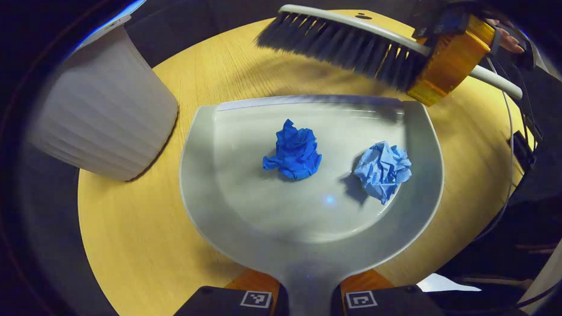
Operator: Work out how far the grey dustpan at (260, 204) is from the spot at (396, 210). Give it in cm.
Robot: 10.7
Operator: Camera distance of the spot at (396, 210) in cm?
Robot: 12.2
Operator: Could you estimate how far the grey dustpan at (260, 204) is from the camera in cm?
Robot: 14.6
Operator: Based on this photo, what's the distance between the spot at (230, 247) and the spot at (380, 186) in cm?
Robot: 11.3
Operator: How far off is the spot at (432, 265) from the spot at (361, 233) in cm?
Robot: 9.1
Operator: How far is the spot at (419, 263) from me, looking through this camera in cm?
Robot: 11.1
